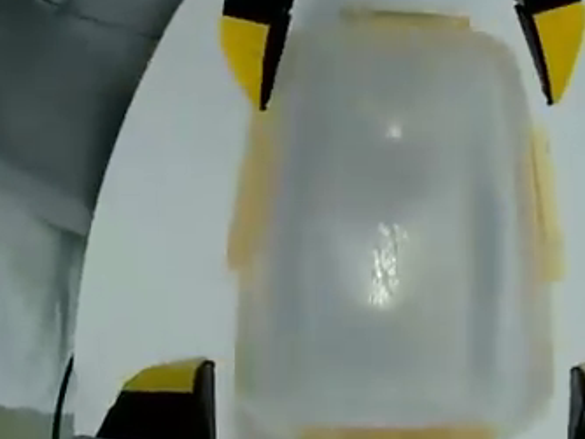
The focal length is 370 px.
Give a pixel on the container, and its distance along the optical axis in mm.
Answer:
(389,236), 190 mm

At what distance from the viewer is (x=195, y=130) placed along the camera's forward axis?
235 millimetres

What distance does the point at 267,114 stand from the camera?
0.228 metres

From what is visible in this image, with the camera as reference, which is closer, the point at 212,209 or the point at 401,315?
the point at 401,315

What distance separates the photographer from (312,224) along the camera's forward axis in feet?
0.659

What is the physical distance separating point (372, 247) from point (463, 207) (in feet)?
0.181

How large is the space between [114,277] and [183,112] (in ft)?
0.382

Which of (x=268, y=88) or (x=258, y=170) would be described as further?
(x=258, y=170)

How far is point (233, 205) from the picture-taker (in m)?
0.213

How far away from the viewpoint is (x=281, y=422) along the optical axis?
174 mm

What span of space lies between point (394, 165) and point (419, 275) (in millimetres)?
64

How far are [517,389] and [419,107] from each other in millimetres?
174

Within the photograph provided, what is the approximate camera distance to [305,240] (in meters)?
0.199

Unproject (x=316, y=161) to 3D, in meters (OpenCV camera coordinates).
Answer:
(0.013, -0.033, 0.211)

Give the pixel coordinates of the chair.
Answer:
[4, 79]

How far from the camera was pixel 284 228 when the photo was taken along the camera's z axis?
0.203m

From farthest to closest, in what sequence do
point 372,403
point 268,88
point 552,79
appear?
point 372,403 → point 268,88 → point 552,79

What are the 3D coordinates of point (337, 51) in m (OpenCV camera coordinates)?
(0.026, -0.114, 0.234)

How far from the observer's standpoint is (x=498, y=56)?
0.211 metres
